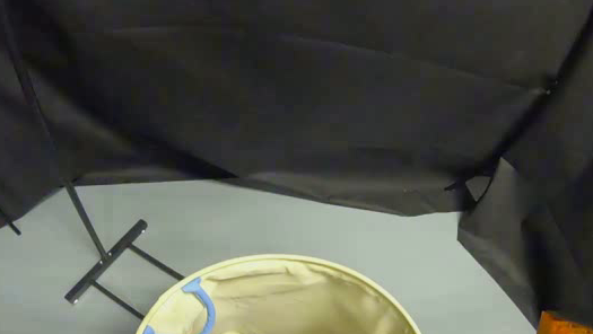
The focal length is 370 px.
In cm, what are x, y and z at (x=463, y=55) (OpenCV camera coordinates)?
(37.7, -28.0, 70.3)

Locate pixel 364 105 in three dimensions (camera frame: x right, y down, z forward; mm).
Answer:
(155, -157, 793)

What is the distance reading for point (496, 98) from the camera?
0.803 m

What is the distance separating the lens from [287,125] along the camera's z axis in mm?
820

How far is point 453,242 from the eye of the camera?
1024mm

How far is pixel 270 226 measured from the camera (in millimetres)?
941

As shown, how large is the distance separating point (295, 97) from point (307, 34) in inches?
6.64

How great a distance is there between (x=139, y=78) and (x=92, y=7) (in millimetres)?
201

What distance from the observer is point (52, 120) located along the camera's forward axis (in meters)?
0.696

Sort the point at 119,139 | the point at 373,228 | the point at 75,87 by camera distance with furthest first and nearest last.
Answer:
1. the point at 373,228
2. the point at 119,139
3. the point at 75,87

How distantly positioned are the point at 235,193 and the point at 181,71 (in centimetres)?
44.2

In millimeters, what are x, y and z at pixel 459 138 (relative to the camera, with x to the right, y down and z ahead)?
(441, -96, 904)

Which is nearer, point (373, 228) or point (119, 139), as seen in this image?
point (119, 139)

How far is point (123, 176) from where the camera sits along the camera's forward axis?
903mm

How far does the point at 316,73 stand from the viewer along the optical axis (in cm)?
71.7

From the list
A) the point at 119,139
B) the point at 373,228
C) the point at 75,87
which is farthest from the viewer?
the point at 373,228

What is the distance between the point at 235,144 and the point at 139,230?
1.169ft

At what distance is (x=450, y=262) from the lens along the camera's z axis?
3.212 ft

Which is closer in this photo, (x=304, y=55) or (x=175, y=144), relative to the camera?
(x=304, y=55)

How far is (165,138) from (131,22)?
1.085ft

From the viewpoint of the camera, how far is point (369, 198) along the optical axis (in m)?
1.012

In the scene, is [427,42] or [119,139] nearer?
[427,42]

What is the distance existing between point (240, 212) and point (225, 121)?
30.4 centimetres
